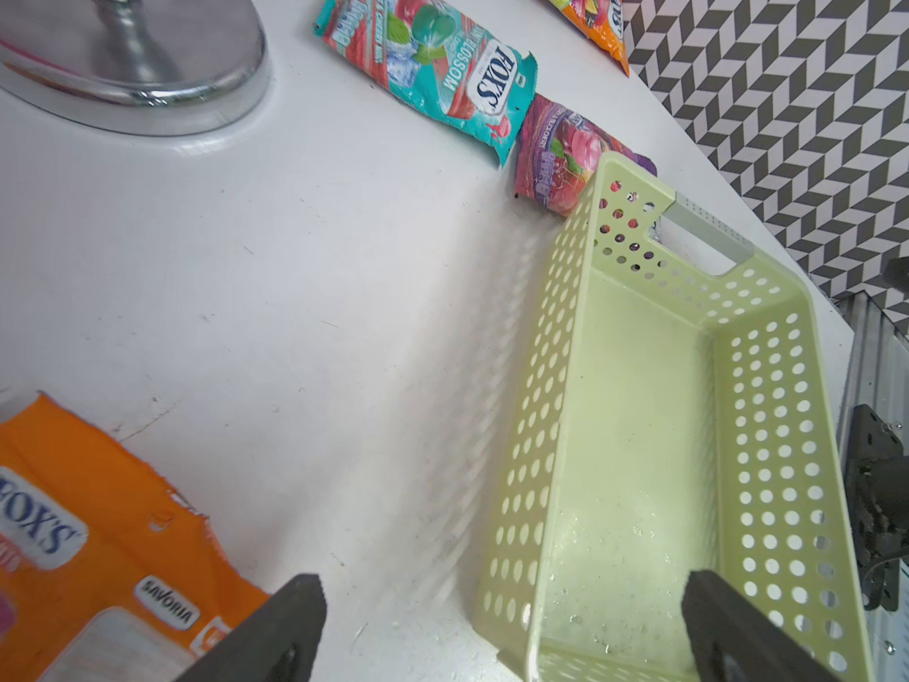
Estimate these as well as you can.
[INFO] jaw tip to the orange bag located at (44, 560) distance: 6.2 inches.
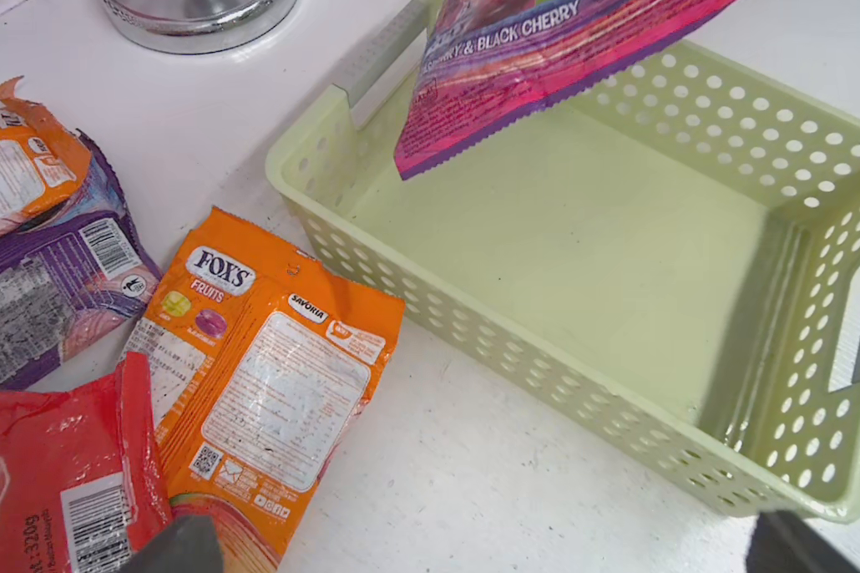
[INFO] jaw tip to the pink-purple cherry bag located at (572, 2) distance: 6.5 inches.
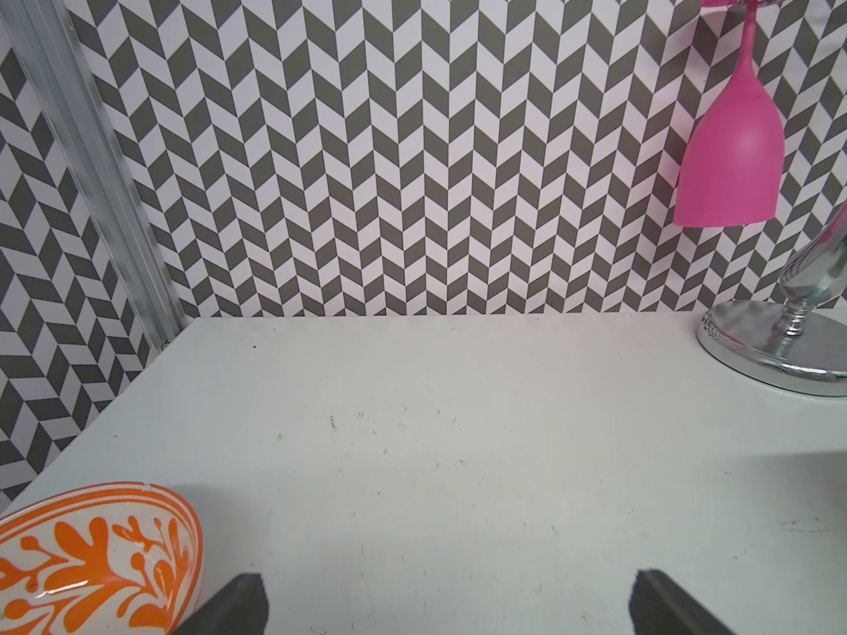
[INFO] jaw tip to the orange-patterned bowl located at (24, 579) distance: 9.0 inches.
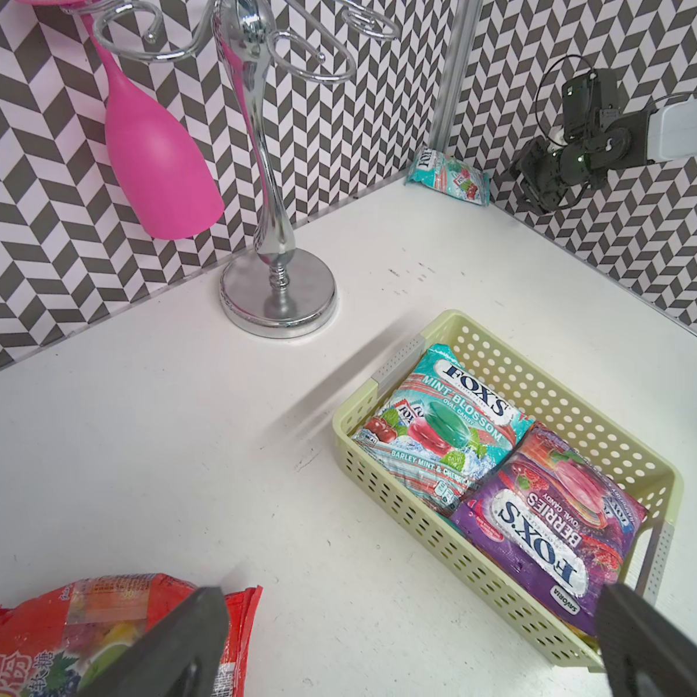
[INFO] jaw tip to the red candy bag located at (43, 632) distance: 11.5 inches.
